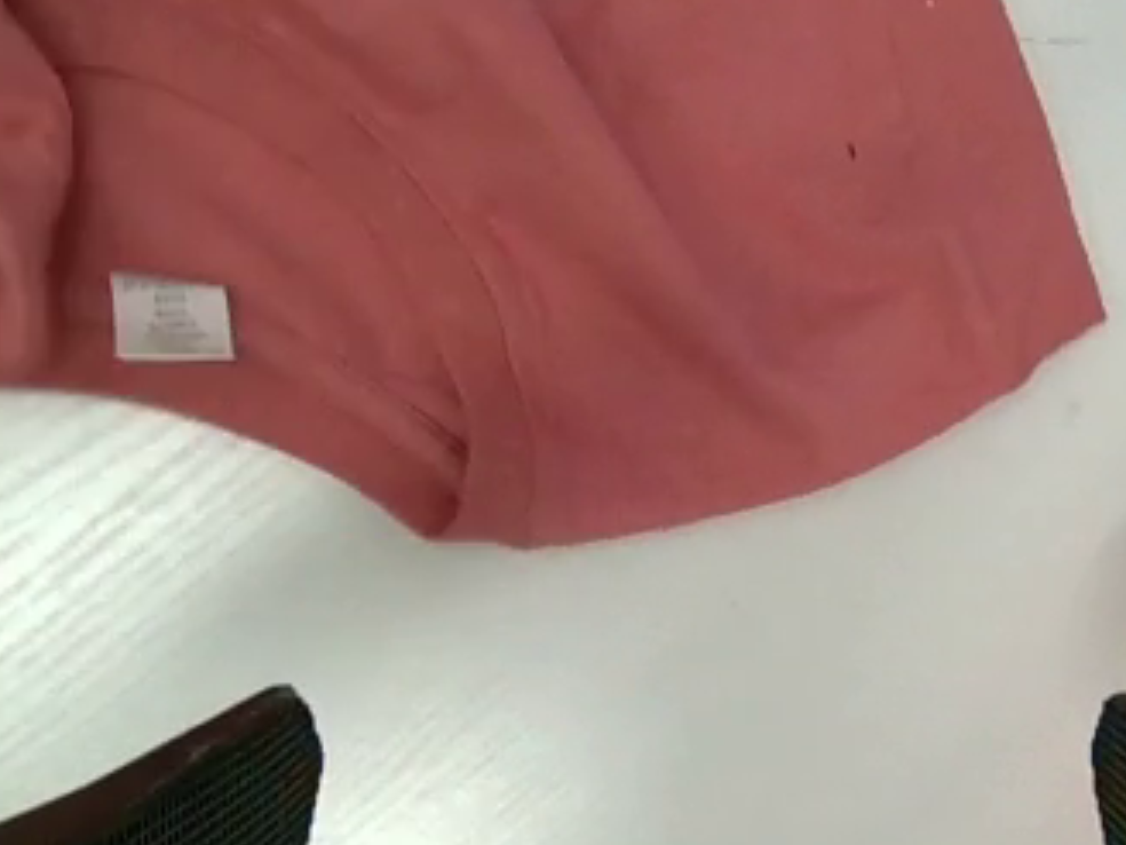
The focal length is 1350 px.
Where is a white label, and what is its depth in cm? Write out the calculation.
Location: (173, 321)
Edges: (115, 317), (228, 317)
Apparent size = 228 - 115 = 113 px
Physical size ~ 2.6 cm
Depth = focal length * physical size / apparent size = 1350 * 2.6 / 113 = 31.1 cm
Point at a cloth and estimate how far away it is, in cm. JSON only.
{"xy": [575, 97], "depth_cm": 35.4}
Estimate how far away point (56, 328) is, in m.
0.317
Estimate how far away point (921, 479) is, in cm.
39.2
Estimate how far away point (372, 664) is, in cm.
34.6
